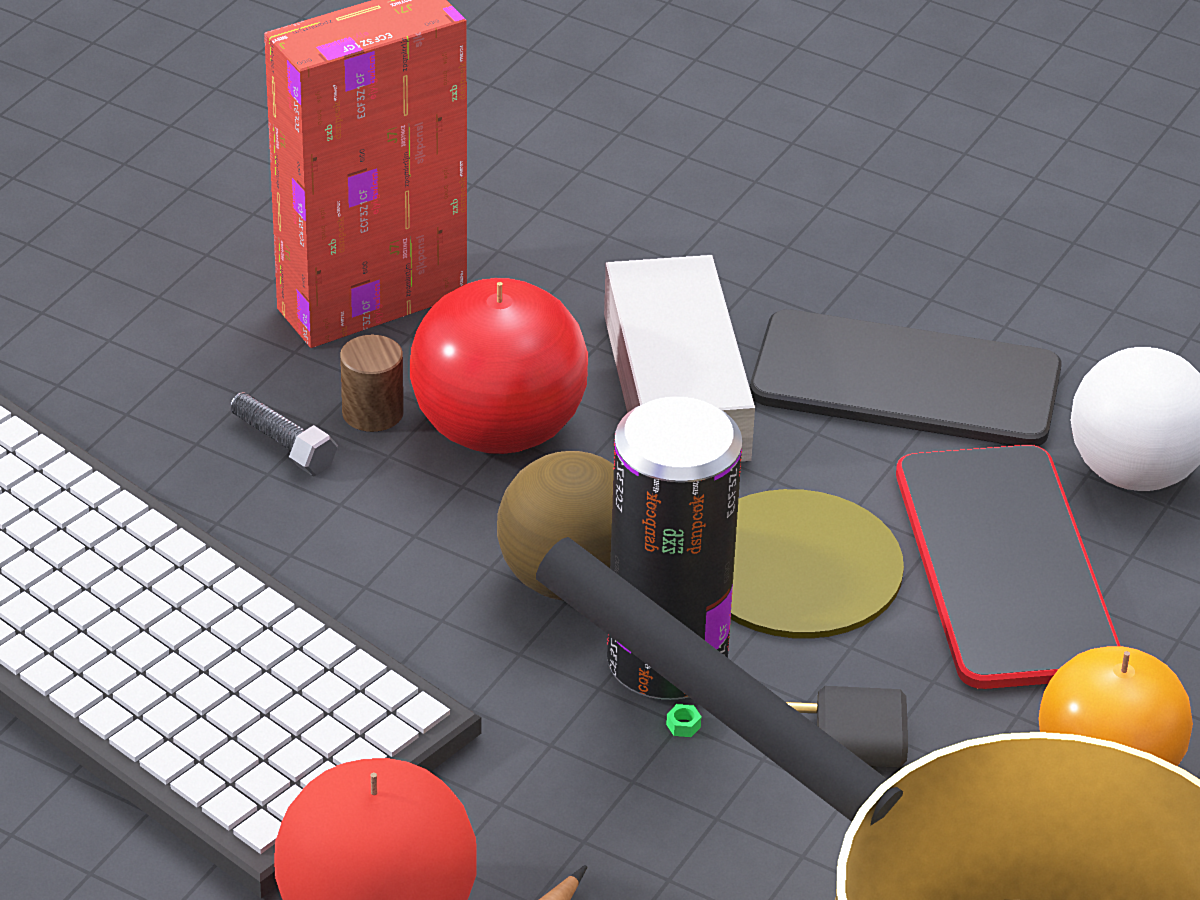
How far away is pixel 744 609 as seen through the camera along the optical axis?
5.034 ft

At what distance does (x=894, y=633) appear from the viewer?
153.1 centimetres

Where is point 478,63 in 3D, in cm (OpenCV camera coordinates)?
(-6.6, -21.0, 186.5)

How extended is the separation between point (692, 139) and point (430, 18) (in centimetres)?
25.2

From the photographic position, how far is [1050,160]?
1.81 metres

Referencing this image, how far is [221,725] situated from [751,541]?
0.27m

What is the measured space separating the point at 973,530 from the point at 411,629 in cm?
26.2

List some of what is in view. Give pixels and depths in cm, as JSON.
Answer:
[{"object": "phone", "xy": [1003, 563], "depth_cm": 155.6}, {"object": "bolt", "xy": [299, 441], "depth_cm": 159.4}]

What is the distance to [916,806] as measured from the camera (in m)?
1.35

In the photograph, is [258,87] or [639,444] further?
[258,87]

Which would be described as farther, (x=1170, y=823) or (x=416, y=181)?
(x=416, y=181)

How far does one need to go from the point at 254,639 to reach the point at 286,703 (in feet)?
0.14

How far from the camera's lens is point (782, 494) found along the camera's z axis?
1.59 m

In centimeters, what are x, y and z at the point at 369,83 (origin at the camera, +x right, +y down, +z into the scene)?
(-10.7, -17.0, 159.4)

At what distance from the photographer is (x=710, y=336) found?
1634 mm

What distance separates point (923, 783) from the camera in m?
1.34

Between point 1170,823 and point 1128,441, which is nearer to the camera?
point 1170,823

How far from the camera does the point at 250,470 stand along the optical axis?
160.4 centimetres
